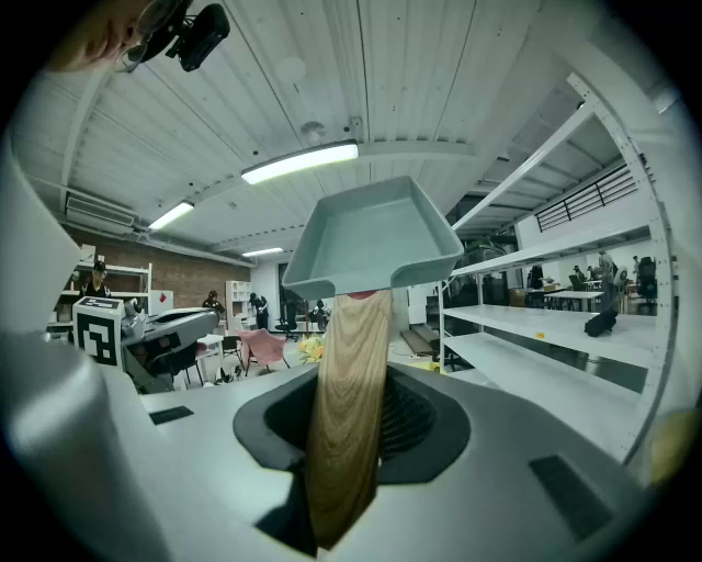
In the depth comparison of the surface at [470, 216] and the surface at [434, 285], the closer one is the surface at [470, 216].
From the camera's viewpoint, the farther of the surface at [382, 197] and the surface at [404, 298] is the surface at [404, 298].
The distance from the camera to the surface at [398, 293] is 4.7 m.
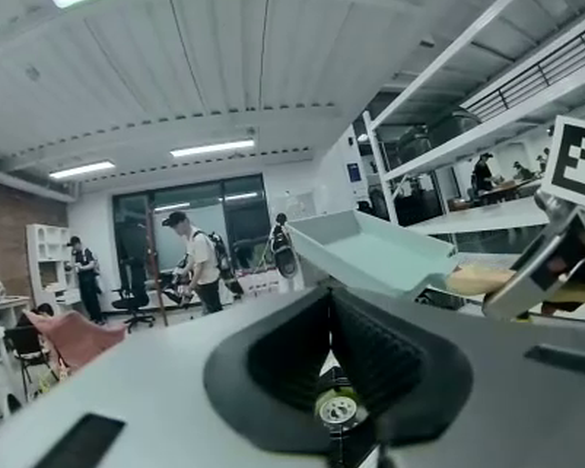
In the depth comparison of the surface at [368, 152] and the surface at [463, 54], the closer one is the surface at [463, 54].
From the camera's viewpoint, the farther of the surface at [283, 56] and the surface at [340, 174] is the surface at [340, 174].
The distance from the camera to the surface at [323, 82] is 2.3 m.
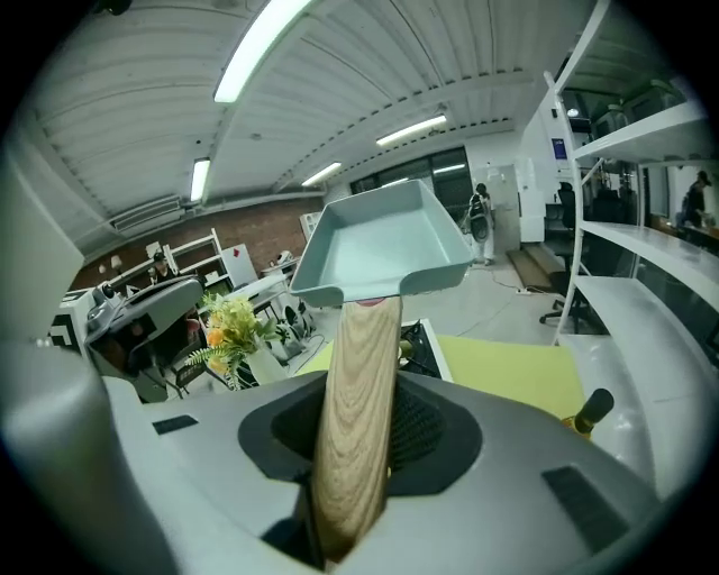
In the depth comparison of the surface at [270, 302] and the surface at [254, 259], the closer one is the surface at [270, 302].
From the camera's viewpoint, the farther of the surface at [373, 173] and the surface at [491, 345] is the surface at [373, 173].
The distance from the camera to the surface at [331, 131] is 2.3 m.
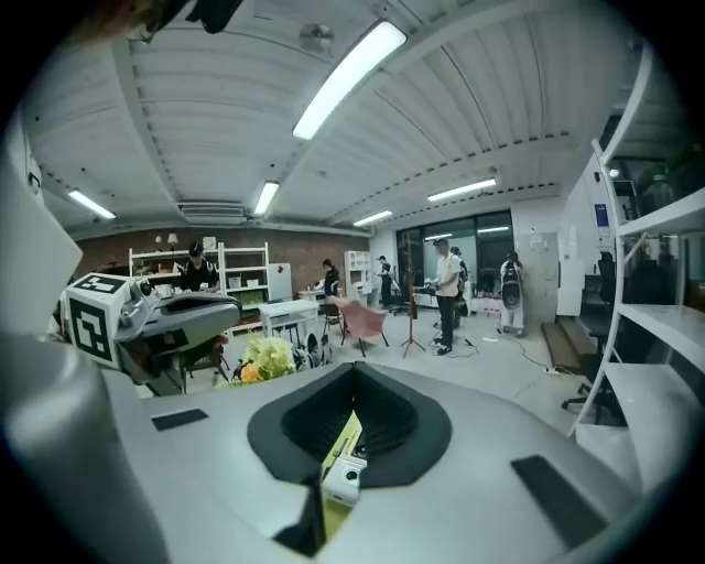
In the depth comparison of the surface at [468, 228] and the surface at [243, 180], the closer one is the surface at [243, 180].
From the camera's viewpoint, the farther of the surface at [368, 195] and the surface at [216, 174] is the surface at [368, 195].
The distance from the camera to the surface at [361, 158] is 2.1 m.
